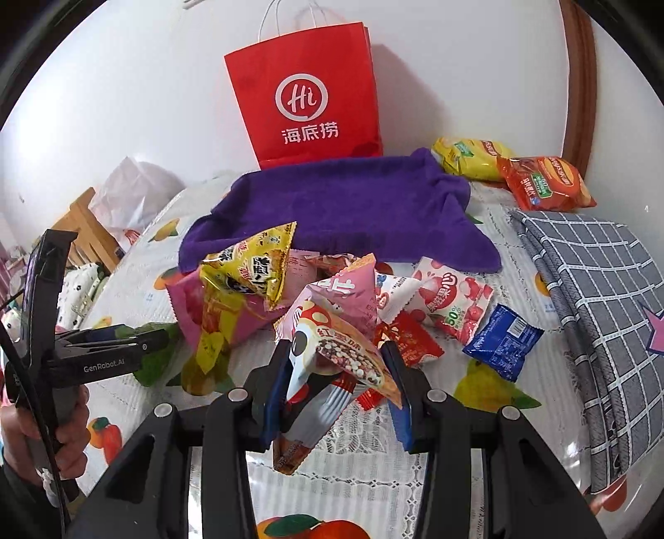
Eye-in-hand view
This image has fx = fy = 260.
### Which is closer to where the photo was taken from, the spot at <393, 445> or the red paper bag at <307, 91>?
the spot at <393, 445>

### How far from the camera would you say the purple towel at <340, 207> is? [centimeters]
34 centimeters

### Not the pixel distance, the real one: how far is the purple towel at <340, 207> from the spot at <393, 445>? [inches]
12 inches

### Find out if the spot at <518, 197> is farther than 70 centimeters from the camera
nope

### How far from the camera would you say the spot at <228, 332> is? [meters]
0.21 meters

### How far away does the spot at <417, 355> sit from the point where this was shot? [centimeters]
18 centimeters

